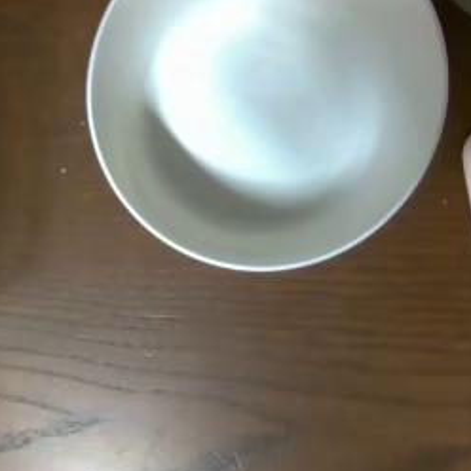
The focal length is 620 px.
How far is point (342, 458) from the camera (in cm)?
26.5
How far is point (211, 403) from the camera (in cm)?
26.9
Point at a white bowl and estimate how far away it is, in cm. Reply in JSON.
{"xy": [270, 78], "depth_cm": 24.6}
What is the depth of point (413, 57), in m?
0.208
